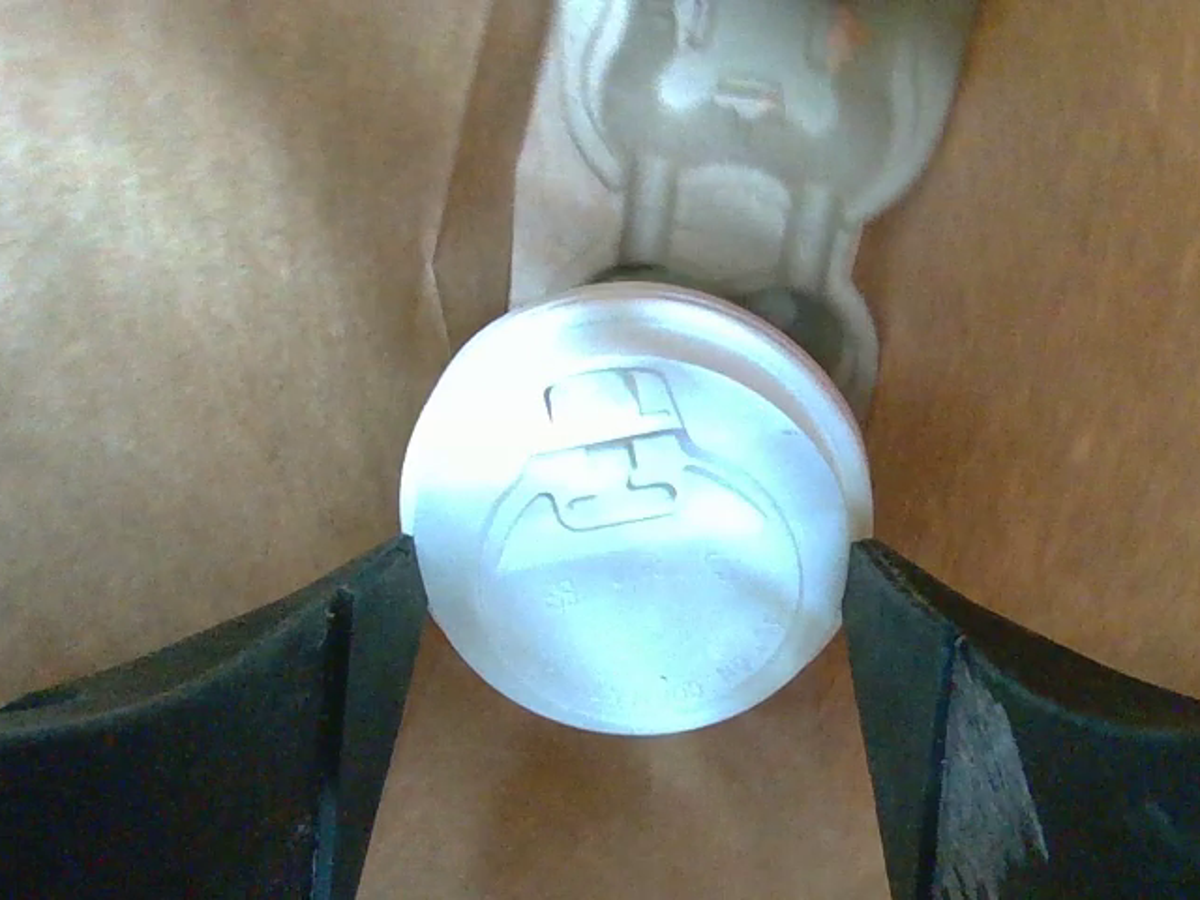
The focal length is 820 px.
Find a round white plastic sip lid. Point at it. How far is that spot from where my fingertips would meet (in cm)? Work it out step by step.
Where the fingertips would meet: pixel (631, 554), depth: about 14.9 cm
Round white plastic sip lid: pixel (629, 525), depth: about 14.1 cm
Forward = object depth - fingertip depth = 14.1 - 14.9 = -0.8 cm
Right of the fingertips: about 0.0 cm
Down from the fingertips: about -0.6 cm
Straight-line distance = sqrt(forward^2 + right^2 + down^2) = sqrt((-0.8)^2 + 0.0^2 + (-0.6)^2) = 1.0 cm
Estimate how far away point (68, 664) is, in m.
0.16
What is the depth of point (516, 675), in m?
0.15
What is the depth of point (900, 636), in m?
0.11
